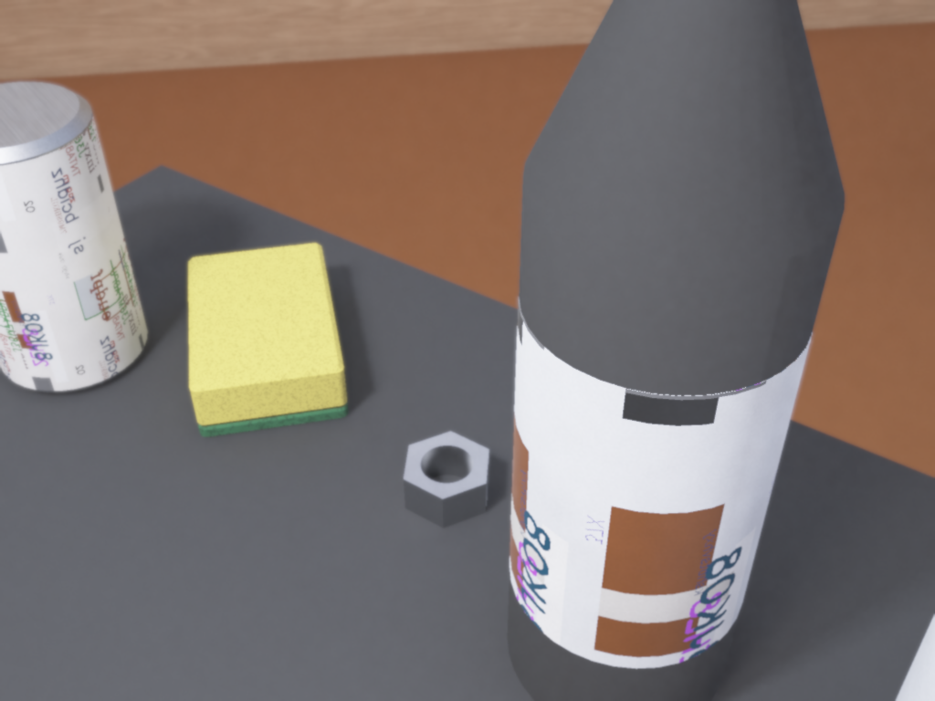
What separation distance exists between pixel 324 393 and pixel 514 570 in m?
0.15

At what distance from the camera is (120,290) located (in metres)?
0.46

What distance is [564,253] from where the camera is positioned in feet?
0.79

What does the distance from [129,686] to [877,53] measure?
2858 millimetres

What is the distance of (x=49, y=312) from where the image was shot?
17.43 inches

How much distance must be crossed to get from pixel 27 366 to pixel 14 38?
8.166 ft

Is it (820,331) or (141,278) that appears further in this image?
(820,331)

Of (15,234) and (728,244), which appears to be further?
(15,234)

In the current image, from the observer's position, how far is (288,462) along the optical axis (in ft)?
1.45

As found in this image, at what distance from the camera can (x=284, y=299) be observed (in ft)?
1.57

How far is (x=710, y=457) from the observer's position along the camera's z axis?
26.3 cm

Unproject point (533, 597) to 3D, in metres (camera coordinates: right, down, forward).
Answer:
(0.020, 0.075, 0.325)

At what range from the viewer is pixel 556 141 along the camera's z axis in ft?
0.79

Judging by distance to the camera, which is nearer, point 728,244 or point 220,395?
point 728,244

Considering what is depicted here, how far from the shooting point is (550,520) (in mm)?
296

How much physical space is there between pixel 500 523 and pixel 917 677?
0.19 meters

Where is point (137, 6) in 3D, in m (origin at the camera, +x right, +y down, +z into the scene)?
(-0.815, -0.849, 2.626)
